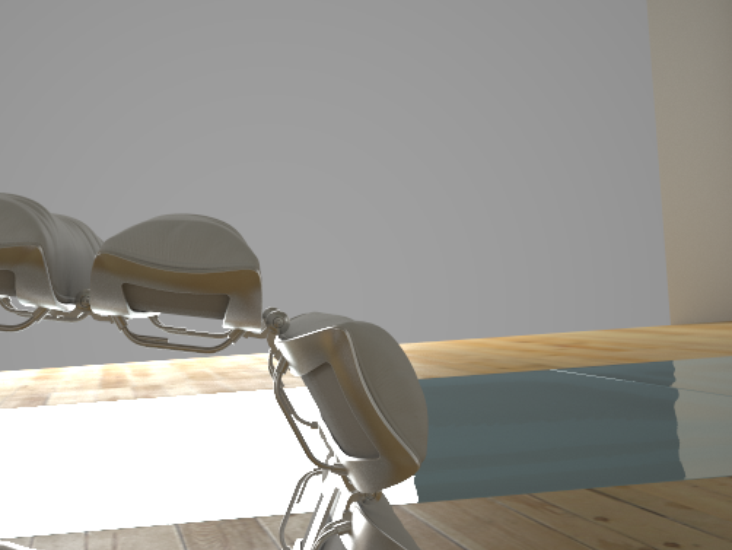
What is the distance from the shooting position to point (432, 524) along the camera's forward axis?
177 cm

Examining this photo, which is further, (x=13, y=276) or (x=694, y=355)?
(x=694, y=355)

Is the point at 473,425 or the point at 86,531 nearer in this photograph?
the point at 86,531

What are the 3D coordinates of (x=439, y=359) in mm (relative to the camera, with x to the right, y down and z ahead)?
(306, 354, 5472)

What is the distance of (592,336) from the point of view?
668cm

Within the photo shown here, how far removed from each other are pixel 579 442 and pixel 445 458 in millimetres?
292

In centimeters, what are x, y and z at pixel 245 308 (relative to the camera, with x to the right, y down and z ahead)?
(-9, 3, 96)

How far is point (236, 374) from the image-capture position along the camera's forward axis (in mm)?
5290

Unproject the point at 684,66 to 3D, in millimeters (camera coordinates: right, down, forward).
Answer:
(1802, -1186, 7476)

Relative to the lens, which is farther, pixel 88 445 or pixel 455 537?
pixel 88 445

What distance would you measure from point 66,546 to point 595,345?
4.37 metres

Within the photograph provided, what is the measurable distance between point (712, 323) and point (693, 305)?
0.15m

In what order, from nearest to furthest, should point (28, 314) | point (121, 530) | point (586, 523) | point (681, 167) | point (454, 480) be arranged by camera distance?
point (28, 314) < point (586, 523) < point (121, 530) < point (454, 480) < point (681, 167)

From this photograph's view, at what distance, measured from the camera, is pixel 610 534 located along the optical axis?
1.64m

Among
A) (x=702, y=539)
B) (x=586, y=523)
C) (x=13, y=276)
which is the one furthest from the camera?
(x=586, y=523)

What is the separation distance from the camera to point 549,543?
1.60 meters

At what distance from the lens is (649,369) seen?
13.9ft

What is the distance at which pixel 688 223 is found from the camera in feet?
24.5

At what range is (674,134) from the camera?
745 cm

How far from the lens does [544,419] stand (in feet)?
9.75

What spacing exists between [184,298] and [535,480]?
4.08ft

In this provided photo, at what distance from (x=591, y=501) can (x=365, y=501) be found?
0.88 metres

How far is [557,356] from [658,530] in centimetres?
358
